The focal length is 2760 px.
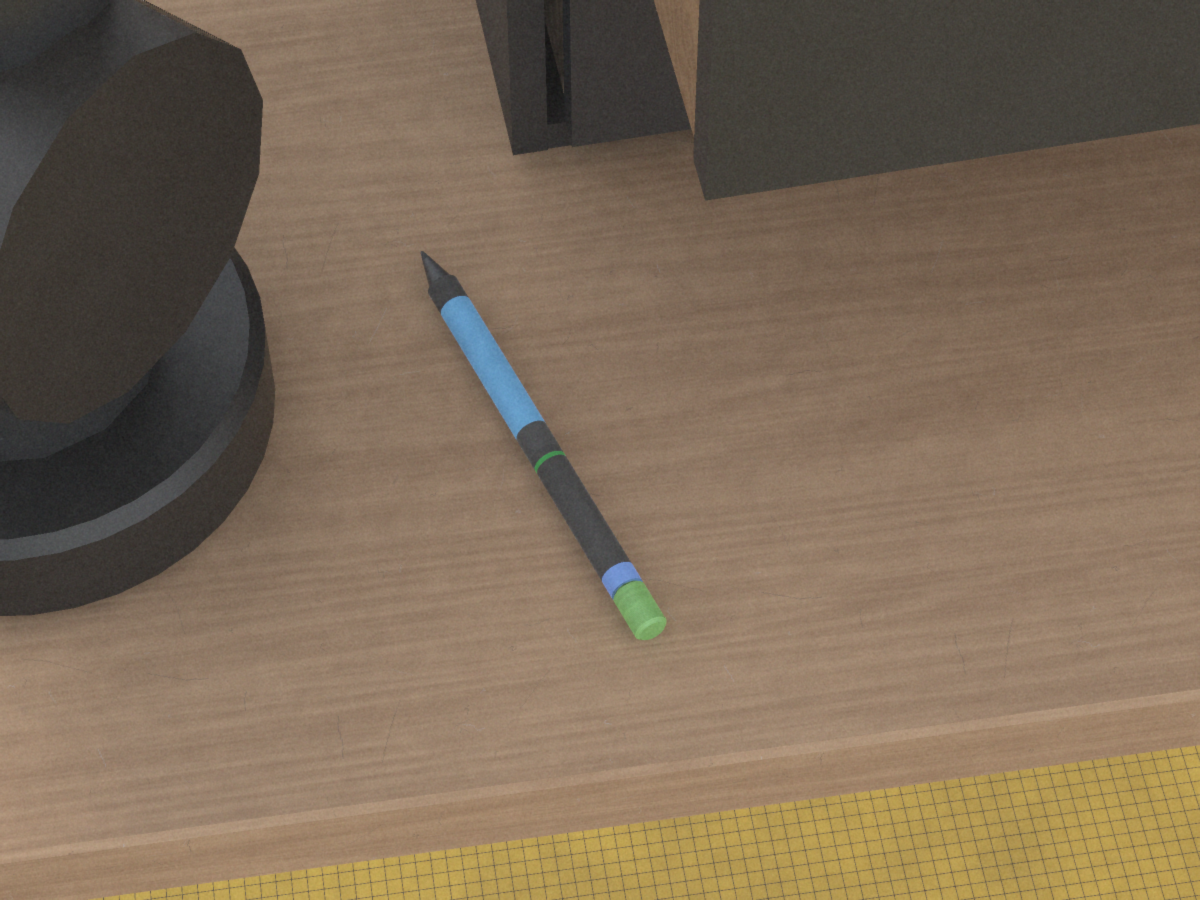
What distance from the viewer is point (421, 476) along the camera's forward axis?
30.35 inches

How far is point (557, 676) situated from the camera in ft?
2.41

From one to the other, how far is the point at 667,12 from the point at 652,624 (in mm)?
182

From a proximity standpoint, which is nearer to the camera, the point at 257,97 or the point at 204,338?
the point at 257,97

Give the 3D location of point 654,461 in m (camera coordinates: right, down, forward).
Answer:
(0.015, 0.003, 0.774)

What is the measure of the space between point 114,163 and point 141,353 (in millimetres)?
68

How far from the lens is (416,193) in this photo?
0.83 metres

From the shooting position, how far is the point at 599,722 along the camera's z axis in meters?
0.72

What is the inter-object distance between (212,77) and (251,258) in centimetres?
15.4

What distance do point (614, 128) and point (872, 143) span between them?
0.23 metres

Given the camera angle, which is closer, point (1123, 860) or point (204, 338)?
point (204, 338)

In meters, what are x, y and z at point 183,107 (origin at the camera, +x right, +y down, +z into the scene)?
(-0.100, -0.082, 0.661)

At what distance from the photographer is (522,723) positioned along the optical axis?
2.379 feet

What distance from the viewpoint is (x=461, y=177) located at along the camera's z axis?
834 mm

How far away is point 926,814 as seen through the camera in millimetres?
1556

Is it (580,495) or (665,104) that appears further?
(665,104)

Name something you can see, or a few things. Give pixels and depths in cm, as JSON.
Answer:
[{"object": "pen", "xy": [545, 454], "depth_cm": 76.4}]

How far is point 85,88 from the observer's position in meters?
0.62
